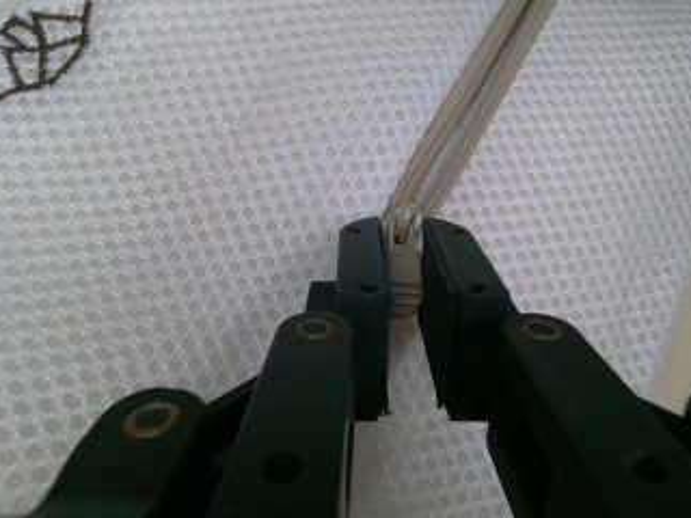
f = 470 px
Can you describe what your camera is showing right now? A dark gripper is holding the beige pull of a zipper on white mesh fabric, with a bit of brown stitched design in the top left corner.
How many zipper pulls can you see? Just one
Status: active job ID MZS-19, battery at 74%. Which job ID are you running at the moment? MZS-19
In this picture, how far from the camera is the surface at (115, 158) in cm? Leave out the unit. 11.6
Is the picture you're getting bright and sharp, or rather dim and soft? It is somewhat dim and a little soft, but the main things are still easy to make out.
